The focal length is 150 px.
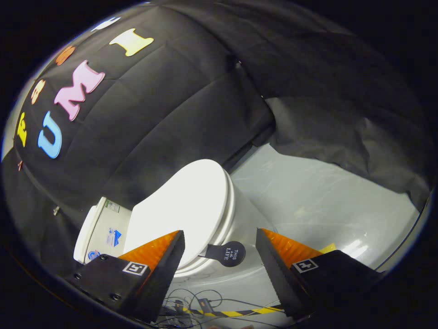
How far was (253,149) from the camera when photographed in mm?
1158

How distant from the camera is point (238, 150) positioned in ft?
3.46

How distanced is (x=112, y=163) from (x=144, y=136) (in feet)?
1.01

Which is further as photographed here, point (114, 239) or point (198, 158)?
point (198, 158)

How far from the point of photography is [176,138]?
83.3 centimetres

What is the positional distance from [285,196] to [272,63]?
0.78m

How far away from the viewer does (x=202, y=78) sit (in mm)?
678

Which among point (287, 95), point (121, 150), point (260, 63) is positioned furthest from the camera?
point (121, 150)

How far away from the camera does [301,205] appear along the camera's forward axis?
2.001 feet

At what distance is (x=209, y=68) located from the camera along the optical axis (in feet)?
2.14

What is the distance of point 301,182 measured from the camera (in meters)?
0.70

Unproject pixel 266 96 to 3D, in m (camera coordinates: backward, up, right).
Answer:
(-0.752, 0.467, 0.281)

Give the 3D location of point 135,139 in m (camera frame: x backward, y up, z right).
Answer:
(-0.747, 0.168, -0.486)

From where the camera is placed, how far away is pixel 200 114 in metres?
0.80

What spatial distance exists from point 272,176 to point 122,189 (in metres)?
1.04

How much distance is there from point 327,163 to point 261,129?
53.5cm

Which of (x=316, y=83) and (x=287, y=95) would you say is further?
(x=287, y=95)

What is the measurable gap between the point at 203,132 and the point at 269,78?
53.0 centimetres

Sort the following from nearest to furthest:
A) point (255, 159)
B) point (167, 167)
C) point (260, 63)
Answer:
point (260, 63) < point (167, 167) < point (255, 159)

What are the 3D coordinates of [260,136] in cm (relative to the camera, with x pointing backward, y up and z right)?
(-106.4, 24.0, 30.7)

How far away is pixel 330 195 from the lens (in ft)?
1.75

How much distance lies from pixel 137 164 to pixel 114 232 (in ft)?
1.75

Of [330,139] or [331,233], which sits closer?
[331,233]
